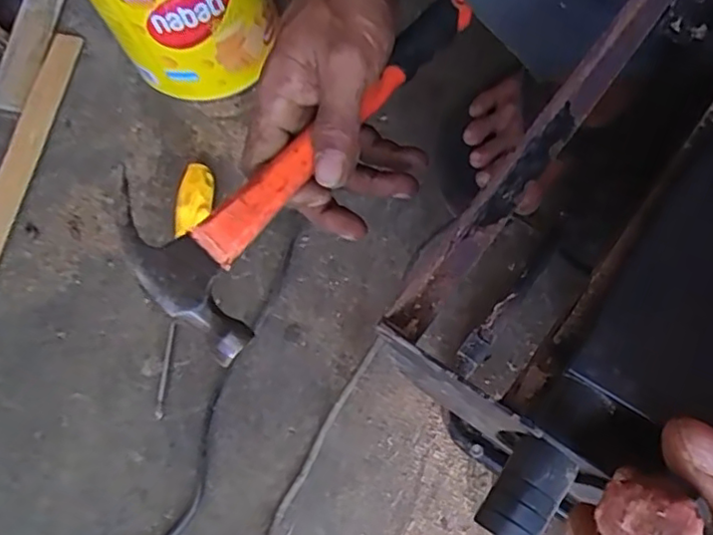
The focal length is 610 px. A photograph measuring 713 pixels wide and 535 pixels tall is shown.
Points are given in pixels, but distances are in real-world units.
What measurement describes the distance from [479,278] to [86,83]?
0.439 m

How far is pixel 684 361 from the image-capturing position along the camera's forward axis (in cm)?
26.5

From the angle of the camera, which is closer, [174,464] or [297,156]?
[297,156]

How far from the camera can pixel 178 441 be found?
0.524 m

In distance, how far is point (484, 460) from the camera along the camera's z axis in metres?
0.454

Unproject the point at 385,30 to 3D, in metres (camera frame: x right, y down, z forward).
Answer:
(0.018, -0.120, 0.332)

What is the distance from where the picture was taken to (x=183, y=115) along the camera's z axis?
0.653 m

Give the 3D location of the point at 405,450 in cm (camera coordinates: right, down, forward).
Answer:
(4.2, 15.3, 49.6)

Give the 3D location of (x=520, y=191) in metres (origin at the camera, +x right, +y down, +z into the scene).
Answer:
(0.079, -0.035, 0.288)

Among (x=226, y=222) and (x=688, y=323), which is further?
(x=226, y=222)

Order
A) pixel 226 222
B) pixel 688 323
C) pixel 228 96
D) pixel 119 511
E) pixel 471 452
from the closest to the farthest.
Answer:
pixel 688 323 → pixel 226 222 → pixel 471 452 → pixel 119 511 → pixel 228 96

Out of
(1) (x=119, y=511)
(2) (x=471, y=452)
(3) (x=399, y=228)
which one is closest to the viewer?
(2) (x=471, y=452)

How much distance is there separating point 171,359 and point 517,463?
1.180 ft

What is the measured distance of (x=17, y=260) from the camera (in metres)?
0.600

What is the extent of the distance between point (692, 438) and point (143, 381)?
49.0 cm

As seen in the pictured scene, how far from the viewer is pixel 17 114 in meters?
0.664

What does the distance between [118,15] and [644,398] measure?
20.47 inches

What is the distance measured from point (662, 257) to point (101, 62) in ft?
1.981

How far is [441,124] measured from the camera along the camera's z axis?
1.980ft

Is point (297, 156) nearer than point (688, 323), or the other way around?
point (688, 323)

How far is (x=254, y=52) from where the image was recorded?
62.5 cm

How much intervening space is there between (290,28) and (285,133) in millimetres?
51

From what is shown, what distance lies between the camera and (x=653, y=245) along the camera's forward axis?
28.5 cm
